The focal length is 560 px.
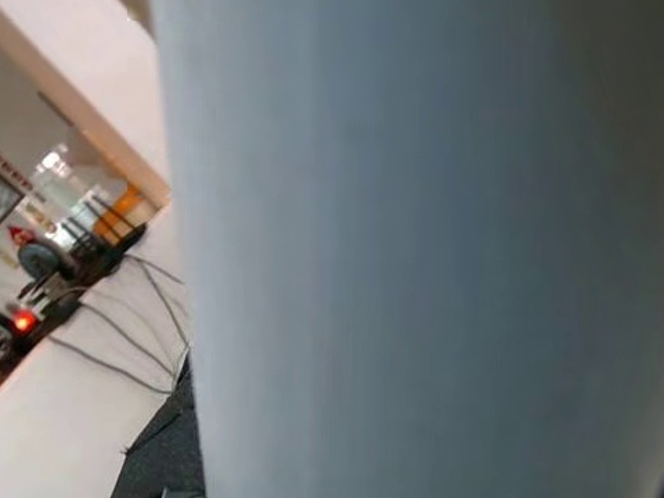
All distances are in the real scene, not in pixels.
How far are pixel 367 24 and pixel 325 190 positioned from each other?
1.1 centimetres

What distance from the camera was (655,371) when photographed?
4.9 cm

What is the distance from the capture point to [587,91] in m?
0.04

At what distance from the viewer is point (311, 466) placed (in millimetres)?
51

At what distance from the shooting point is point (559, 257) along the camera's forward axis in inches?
1.60

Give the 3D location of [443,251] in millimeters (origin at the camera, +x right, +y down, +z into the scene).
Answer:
(8, 0, 40)

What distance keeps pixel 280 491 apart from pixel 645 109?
4.5cm

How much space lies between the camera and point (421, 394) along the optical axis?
0.148 ft

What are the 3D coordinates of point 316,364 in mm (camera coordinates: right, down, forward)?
(-1, 10, 46)

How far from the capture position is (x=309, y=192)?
0.04m

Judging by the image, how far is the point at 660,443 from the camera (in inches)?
2.19

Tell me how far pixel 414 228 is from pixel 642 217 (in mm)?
16

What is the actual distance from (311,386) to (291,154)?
0.02m

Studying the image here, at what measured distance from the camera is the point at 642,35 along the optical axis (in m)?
0.04

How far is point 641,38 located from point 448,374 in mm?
27

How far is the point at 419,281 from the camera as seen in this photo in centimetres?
4.1

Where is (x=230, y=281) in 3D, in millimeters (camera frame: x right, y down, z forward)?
(-9, 3, 48)
